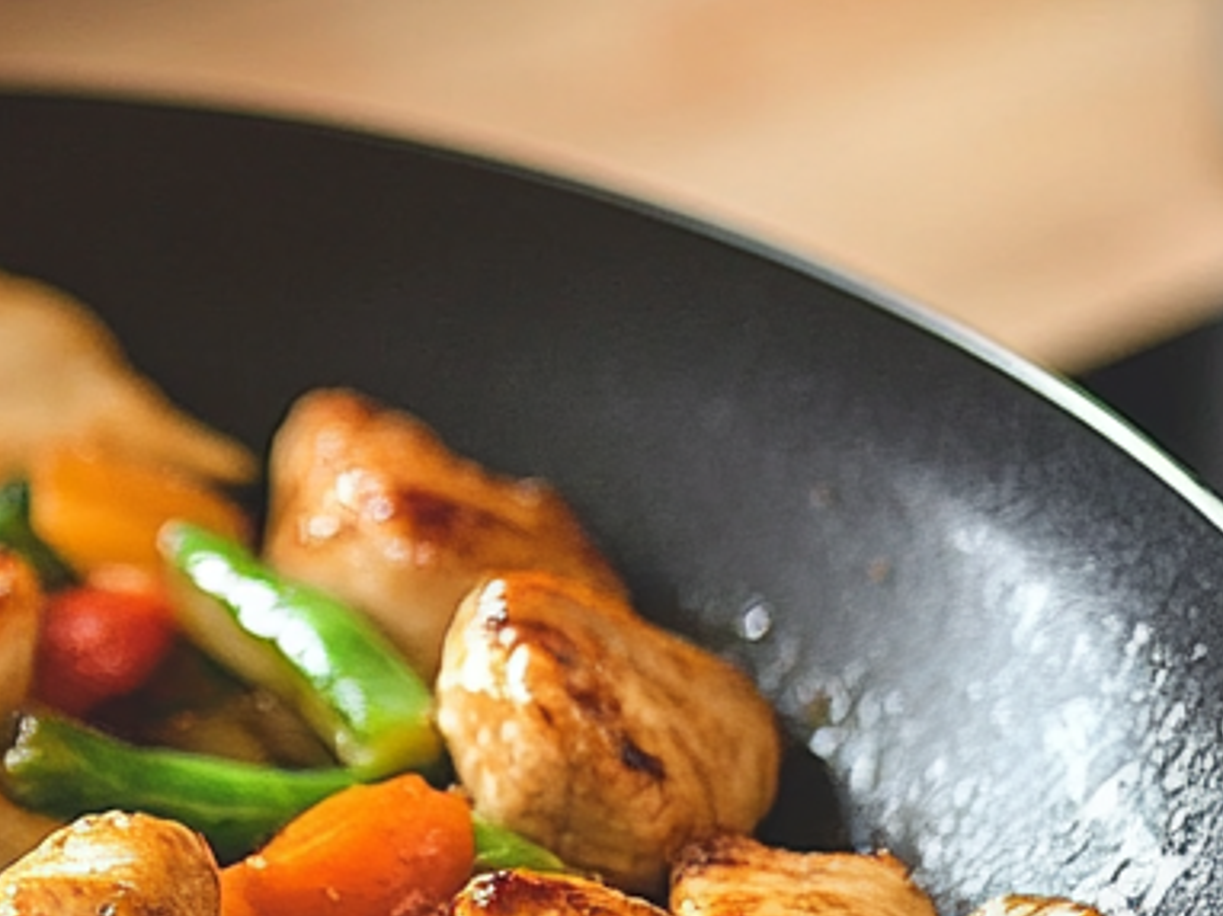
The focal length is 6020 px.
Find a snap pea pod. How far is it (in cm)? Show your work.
Position in the image: (200, 789)
Opposite edges: (4, 757), (561, 863)
Apparent size = √((561 − 4)² + (863 − 757)²) = 567 px
Physical size ≈ 5.6 cm
Depth = focal length × physical size / apparent size = 6020 × 5.6 / 567 = 59.5 cm
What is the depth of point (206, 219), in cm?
67.2
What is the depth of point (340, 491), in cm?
62.1
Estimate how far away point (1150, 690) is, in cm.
58.6
